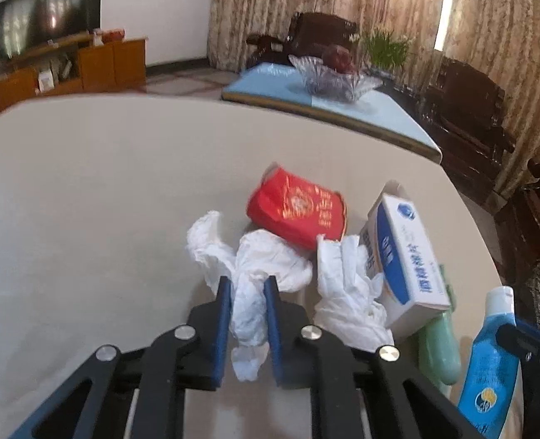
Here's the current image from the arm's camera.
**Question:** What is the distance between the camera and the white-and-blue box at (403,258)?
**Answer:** I'd say 14.9 centimeters.

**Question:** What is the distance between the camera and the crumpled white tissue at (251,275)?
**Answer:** I'd say 12.9 centimeters.

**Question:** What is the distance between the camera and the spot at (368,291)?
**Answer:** I'd say 14.9 centimeters.

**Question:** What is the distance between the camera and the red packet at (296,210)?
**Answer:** I'd say 20.7 centimeters.

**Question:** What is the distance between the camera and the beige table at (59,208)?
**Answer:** I'd say 20.4 centimeters.

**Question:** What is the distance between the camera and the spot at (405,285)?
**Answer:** I'd say 13.7 centimeters.

